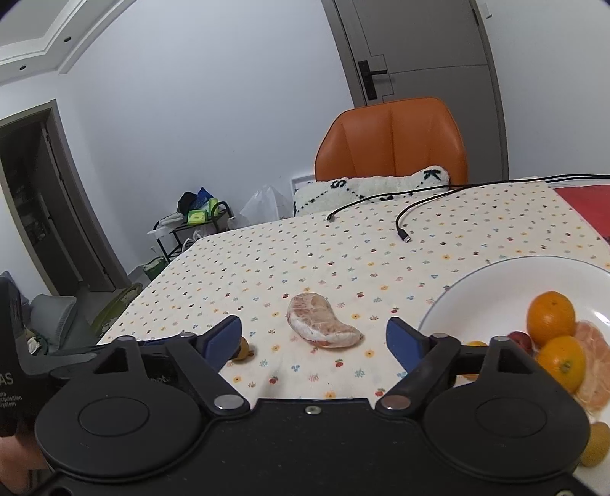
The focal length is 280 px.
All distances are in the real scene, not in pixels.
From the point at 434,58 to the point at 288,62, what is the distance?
2.741 ft

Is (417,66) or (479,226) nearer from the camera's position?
(479,226)

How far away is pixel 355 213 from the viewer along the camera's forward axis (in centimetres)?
47.6

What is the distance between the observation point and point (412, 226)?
0.380m

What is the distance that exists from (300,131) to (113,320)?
2.065 meters

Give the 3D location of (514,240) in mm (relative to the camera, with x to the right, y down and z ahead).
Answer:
(240, -14, 279)

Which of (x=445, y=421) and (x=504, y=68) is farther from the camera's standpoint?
(x=504, y=68)

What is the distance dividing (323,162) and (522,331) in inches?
30.80

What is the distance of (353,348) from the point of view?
0.748ft

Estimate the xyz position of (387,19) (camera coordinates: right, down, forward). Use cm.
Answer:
(40.3, -127.5, 113.7)

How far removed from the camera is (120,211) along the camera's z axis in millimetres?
2191

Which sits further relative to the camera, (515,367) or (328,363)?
(328,363)

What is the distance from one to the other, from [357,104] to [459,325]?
1.543m

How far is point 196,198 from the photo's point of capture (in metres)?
1.833

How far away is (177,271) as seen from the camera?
18.81 inches

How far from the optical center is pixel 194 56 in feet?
4.644

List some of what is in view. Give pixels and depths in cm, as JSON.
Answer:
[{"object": "peeled citrus segment", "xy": [322, 326], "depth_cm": 23.8}, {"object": "white plate", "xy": [492, 290], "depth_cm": 19.4}, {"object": "bench", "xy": [343, 252], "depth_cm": 37.3}]

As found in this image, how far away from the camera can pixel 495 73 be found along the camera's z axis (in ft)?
3.711
